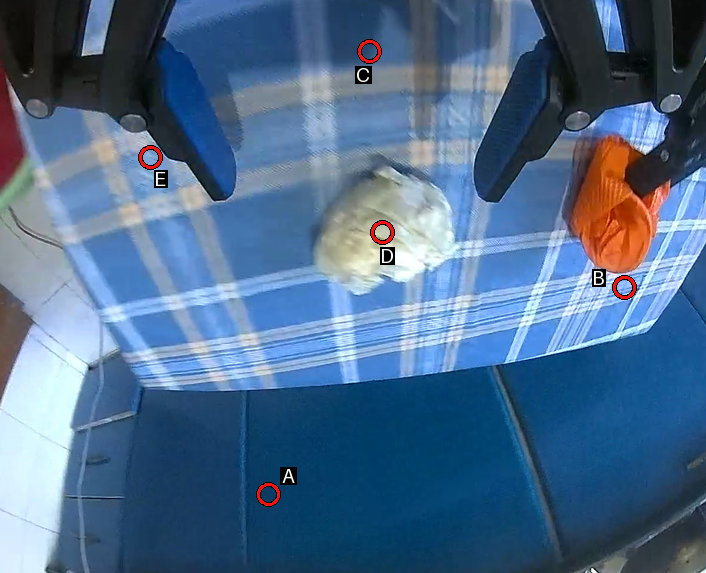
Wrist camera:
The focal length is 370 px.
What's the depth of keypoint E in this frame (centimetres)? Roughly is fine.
15 cm
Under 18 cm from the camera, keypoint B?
no
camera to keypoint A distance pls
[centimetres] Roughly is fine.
53 cm
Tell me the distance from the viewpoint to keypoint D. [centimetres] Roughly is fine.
15 cm
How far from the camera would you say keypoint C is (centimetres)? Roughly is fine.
13 cm
